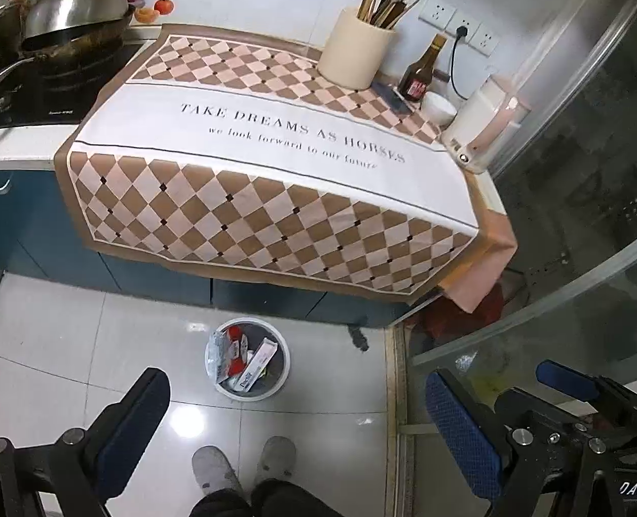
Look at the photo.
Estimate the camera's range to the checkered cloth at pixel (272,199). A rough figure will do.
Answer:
approximately 50 centimetres
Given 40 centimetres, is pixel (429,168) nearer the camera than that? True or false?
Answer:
false
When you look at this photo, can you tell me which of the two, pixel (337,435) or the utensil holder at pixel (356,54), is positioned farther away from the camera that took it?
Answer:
pixel (337,435)
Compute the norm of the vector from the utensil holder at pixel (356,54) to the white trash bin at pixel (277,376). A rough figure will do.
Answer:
approximately 91 centimetres
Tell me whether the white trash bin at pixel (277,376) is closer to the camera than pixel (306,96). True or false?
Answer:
false
